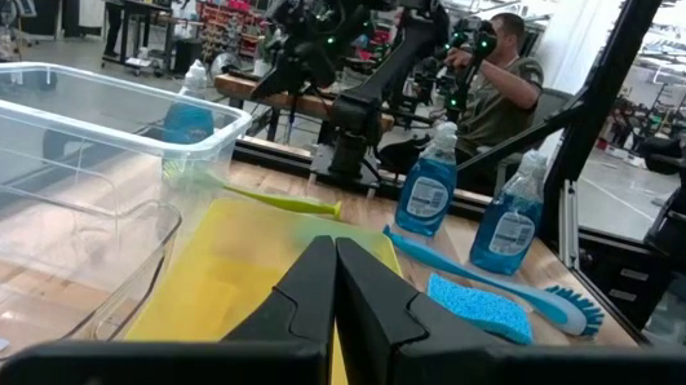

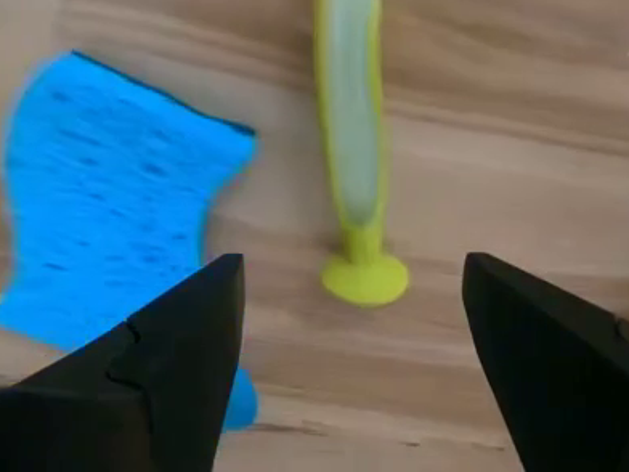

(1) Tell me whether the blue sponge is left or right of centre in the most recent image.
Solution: left
